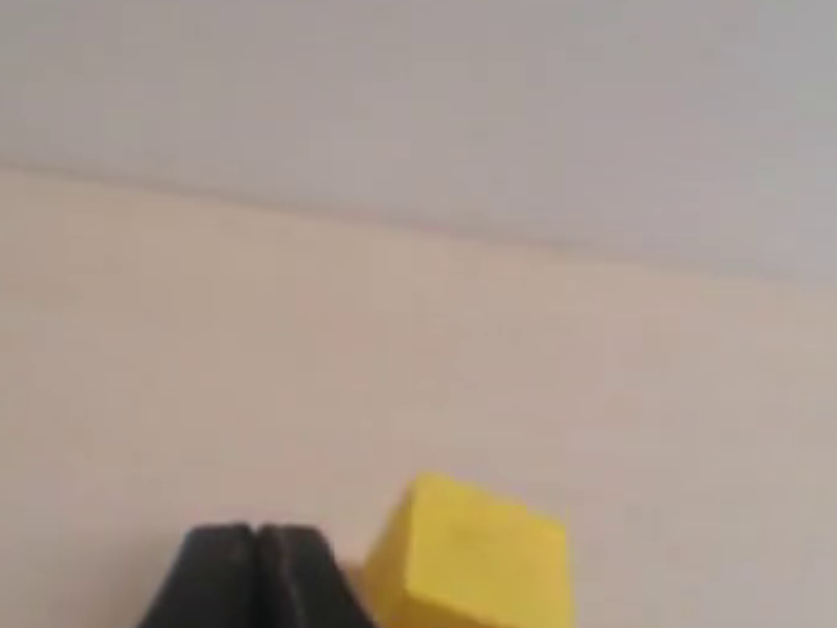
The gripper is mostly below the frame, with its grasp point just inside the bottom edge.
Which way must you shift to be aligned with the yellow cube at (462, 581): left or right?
Right.

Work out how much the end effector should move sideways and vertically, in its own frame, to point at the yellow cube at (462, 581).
0.071 metres to the right, 0.163 metres down.

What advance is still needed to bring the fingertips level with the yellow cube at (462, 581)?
0.248 metres.

